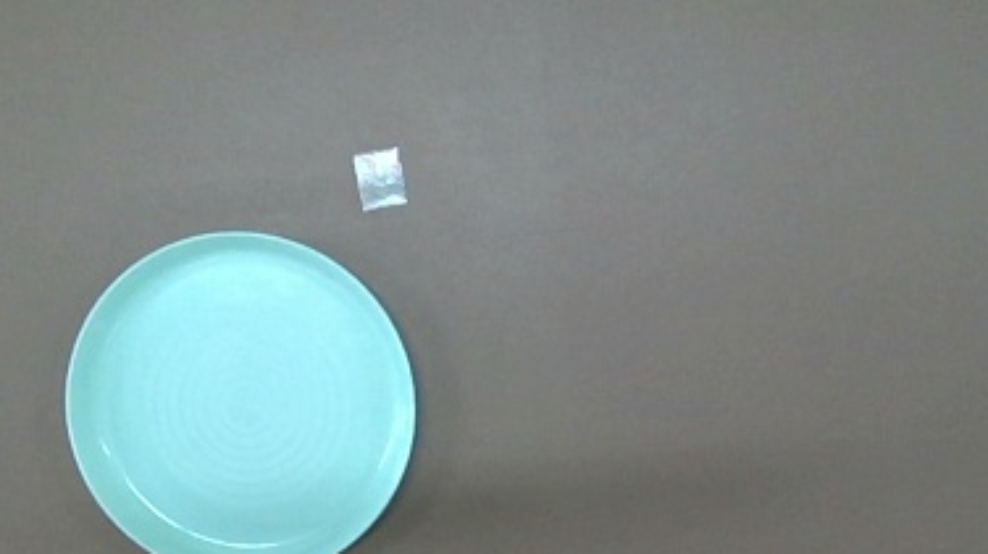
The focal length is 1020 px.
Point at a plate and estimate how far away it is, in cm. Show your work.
Location: (240, 376)
Endpoints: (67, 405), (413, 405)
Span in the image = 413 - 67 = 346 px
True span ~ 18.3 cm
Depth = focal length * true span / span in the image = 1020 * 18.3 / 346 = 53.9 cm
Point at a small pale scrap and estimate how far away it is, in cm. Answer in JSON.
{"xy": [382, 185], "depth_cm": 53.3}
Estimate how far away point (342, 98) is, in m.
0.527
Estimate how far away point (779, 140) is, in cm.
52.6
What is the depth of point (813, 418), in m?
0.545
